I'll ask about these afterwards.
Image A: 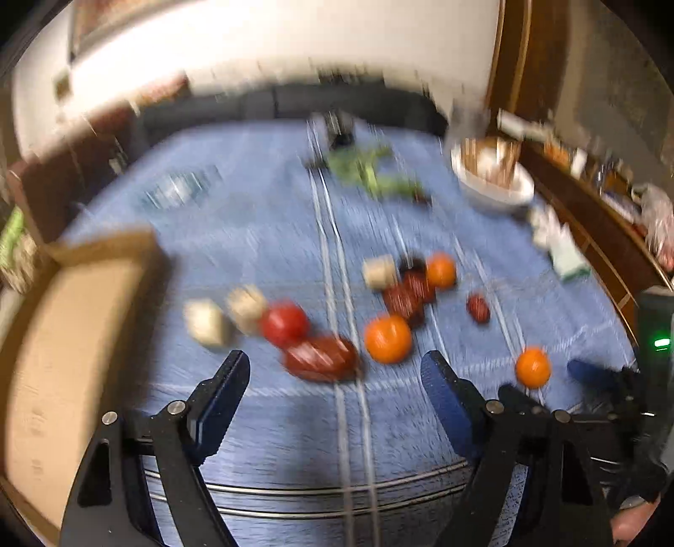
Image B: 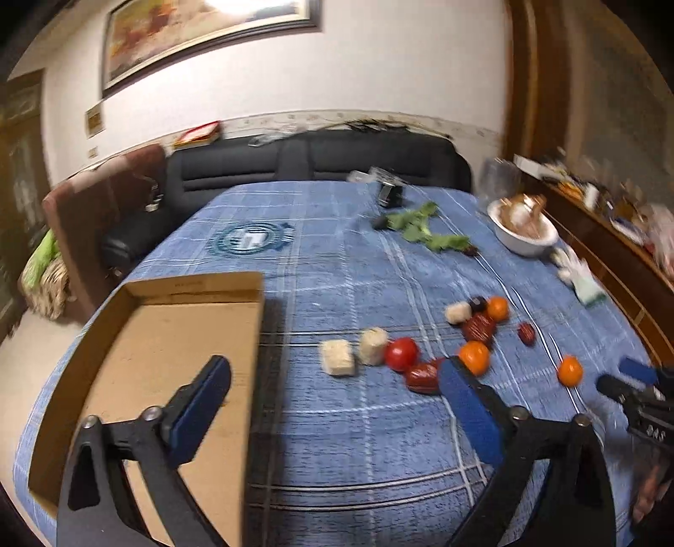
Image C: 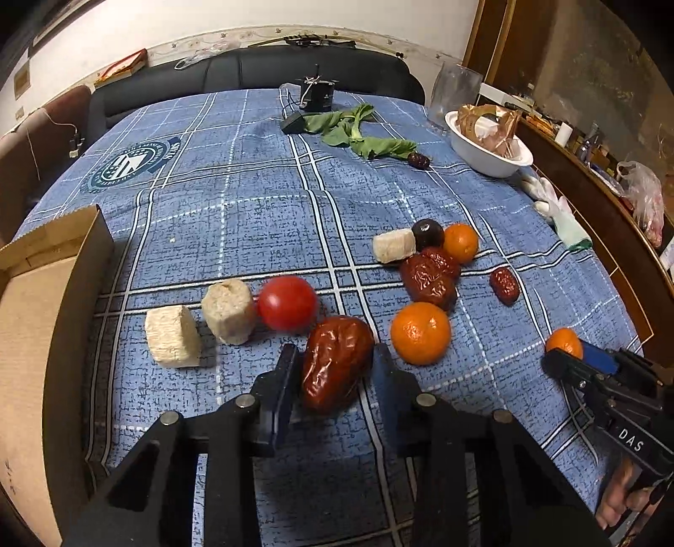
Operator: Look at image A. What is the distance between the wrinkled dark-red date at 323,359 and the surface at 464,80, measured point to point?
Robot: roughly 68.4 inches
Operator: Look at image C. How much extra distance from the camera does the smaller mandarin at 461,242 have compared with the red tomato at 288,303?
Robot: roughly 2.1 inches
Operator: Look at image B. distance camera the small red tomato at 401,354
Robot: roughly 8.4 inches
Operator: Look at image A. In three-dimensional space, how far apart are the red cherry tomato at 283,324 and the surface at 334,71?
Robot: roughly 59.8 inches
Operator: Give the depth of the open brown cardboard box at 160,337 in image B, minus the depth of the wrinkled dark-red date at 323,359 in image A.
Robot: 3.4 inches
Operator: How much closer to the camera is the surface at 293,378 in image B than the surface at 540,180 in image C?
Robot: 4.2 inches
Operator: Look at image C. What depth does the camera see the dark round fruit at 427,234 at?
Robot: roughly 7.0 inches
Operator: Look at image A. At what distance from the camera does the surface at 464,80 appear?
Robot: roughly 41.3 inches
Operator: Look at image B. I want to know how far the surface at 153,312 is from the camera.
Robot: roughly 10.5 inches
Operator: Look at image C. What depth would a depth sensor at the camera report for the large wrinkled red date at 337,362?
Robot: roughly 4.1 inches
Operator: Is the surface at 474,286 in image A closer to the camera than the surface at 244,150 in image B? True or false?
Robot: true
